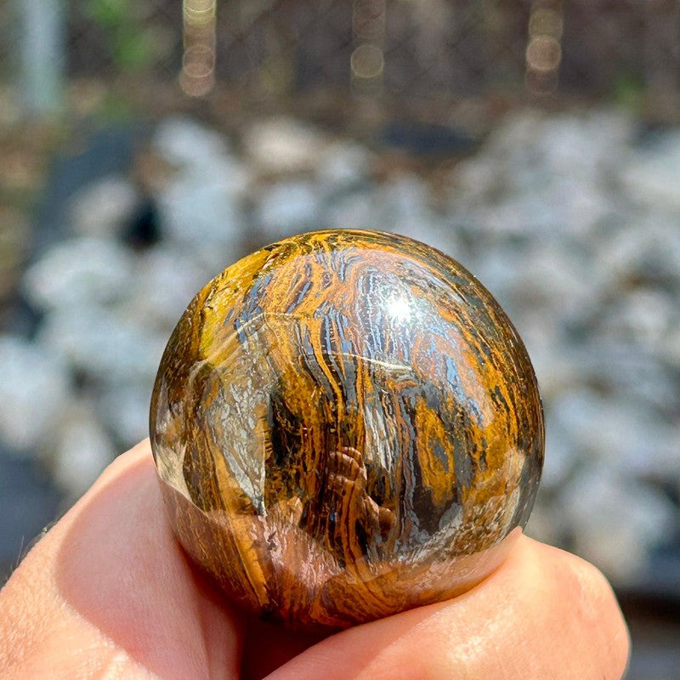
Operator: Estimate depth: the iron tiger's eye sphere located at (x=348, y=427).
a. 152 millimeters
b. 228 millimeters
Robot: a
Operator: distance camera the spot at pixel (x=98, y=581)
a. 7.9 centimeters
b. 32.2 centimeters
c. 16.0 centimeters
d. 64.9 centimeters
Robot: c
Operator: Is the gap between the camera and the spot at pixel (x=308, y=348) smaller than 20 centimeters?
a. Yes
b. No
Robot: a
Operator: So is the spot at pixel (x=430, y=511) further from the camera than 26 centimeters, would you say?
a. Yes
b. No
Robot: b
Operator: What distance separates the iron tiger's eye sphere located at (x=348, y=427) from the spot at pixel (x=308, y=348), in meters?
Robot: 0.009 meters
